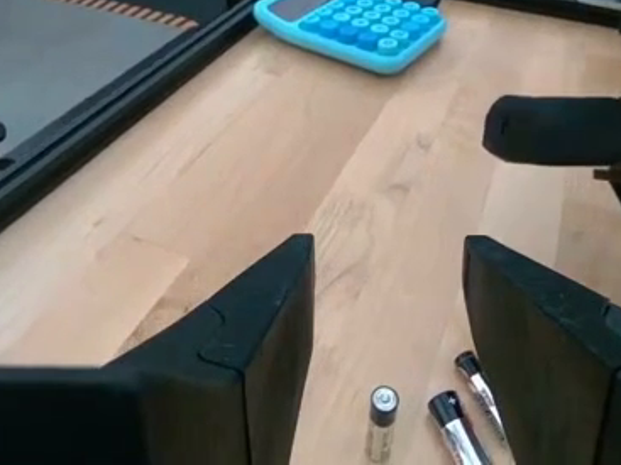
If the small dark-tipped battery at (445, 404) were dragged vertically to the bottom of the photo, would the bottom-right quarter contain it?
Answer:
yes
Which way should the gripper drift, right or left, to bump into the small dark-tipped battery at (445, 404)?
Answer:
right
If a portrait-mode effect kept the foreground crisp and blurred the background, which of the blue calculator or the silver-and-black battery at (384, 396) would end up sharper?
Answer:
the silver-and-black battery
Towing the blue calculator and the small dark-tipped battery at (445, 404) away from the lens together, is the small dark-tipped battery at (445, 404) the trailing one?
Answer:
yes
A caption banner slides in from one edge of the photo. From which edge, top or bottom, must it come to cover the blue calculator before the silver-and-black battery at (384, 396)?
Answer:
top
